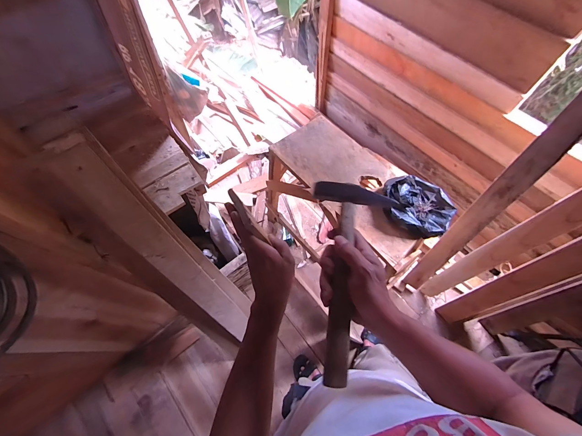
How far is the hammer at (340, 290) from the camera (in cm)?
34.7
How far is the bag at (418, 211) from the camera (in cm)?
95.6
